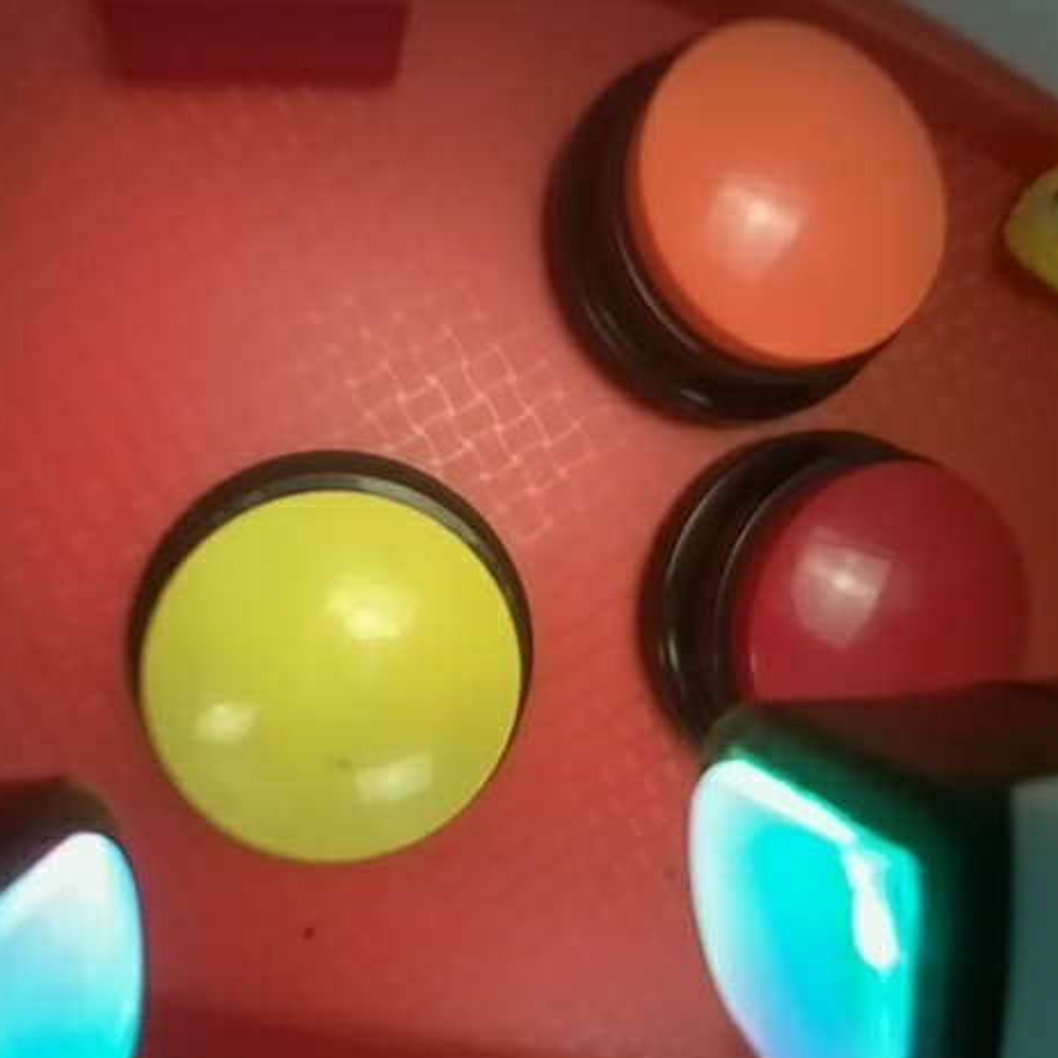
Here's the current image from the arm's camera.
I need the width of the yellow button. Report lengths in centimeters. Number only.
7.0

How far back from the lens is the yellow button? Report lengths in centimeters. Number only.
13.5

